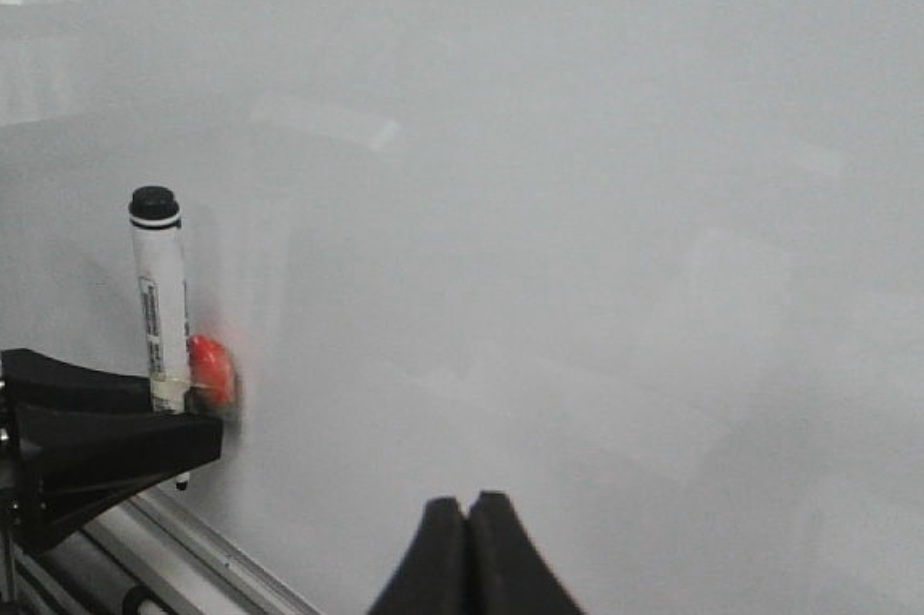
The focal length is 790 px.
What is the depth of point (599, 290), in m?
0.205
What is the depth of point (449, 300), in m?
0.235
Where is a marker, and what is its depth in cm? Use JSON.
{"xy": [156, 219], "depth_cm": 27.4}
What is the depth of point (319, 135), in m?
0.247
